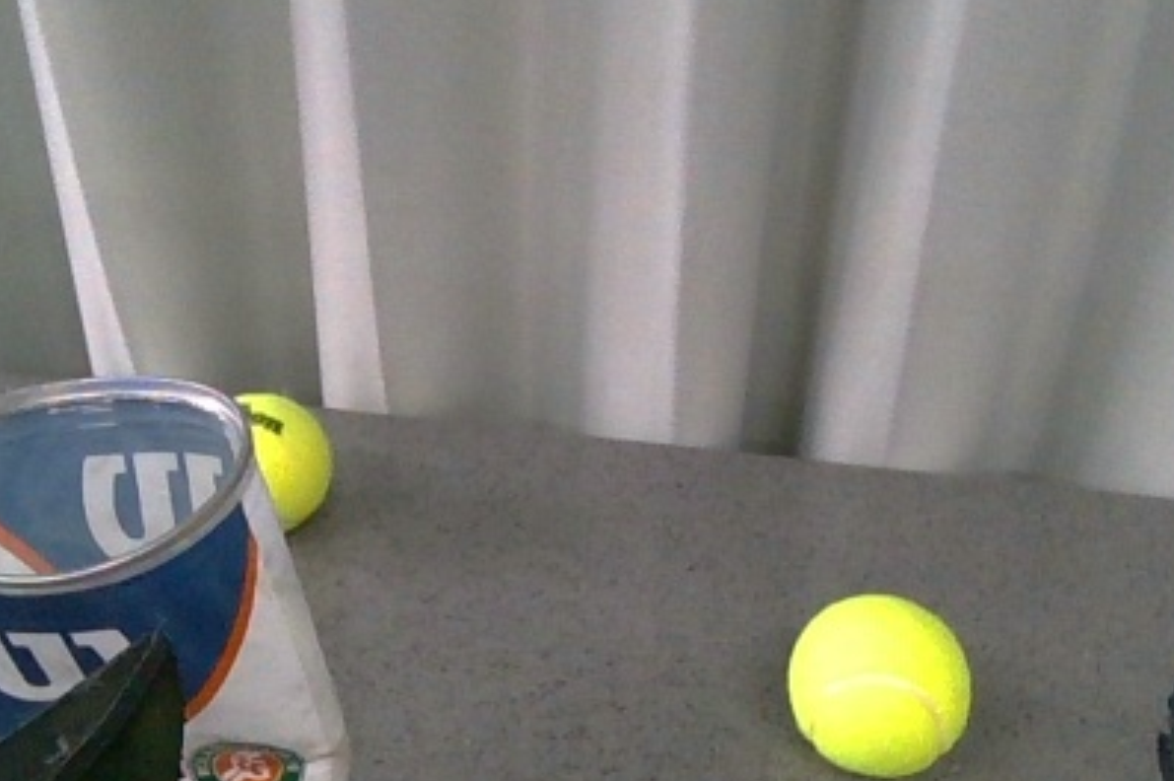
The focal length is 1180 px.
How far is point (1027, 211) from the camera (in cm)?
57.6
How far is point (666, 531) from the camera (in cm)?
59.5
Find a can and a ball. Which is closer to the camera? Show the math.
Can: at (125, 471), depth ≈ 24.7 cm
Ball: at (873, 675), depth ≈ 42.7 cm
Compare the depths: 24.7 < 42.7
Closer to the camera: can
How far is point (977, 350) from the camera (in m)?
0.614
